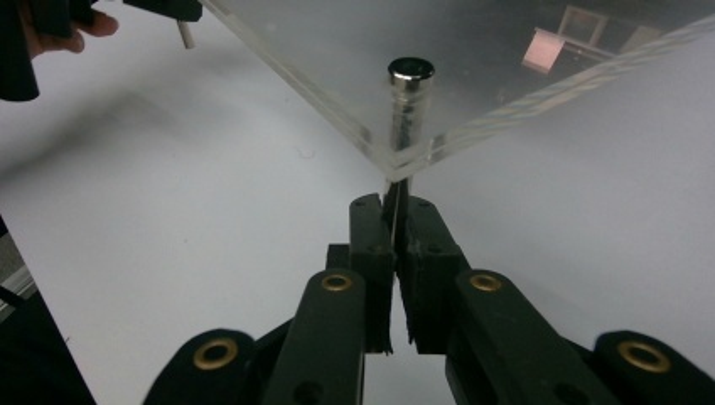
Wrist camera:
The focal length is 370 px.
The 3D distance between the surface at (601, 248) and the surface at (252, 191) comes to 162 mm.
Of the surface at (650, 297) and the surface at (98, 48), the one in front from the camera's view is the surface at (650, 297).
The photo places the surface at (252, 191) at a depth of 198 mm.
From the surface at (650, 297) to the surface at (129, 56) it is 417 mm.
